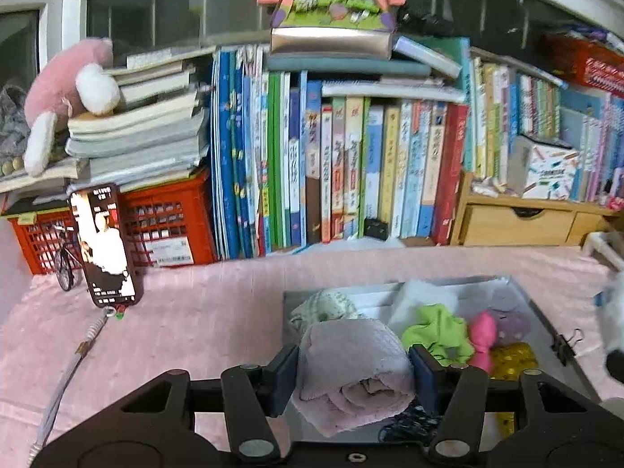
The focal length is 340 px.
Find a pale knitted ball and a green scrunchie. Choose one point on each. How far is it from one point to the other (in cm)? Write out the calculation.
Pale knitted ball: pixel (323, 306), depth: about 31.3 cm
Green scrunchie: pixel (437, 331), depth: about 27.8 cm
Difference in the image plane: about 10.2 cm
Depth difference = 31.3 - 27.8 = 3.5 cm
Distance = sqrt(difference in the image plane^2 + depth difference^2) = sqrt(10.2^2 + 3.5^2) = 10.8 cm
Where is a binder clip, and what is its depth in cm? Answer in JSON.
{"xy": [565, 344], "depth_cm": 31.6}
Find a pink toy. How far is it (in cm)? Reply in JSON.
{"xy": [483, 335], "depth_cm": 27.9}
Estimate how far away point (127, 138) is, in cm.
31.2
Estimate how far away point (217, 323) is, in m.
0.361
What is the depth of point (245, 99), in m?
0.350
